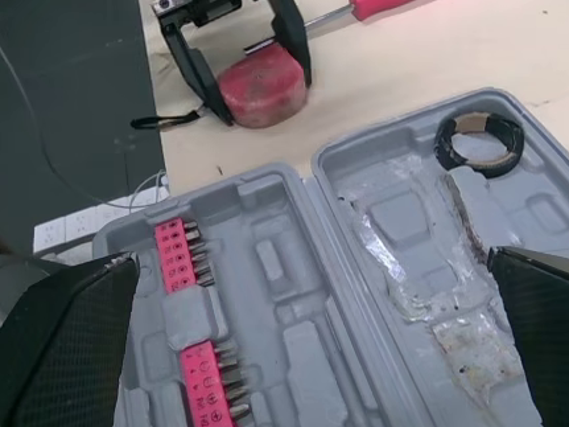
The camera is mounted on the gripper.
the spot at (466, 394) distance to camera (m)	0.21
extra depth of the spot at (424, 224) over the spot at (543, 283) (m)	0.19
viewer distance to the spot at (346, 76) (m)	0.36
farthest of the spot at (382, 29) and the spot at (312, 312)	spot at (382, 29)
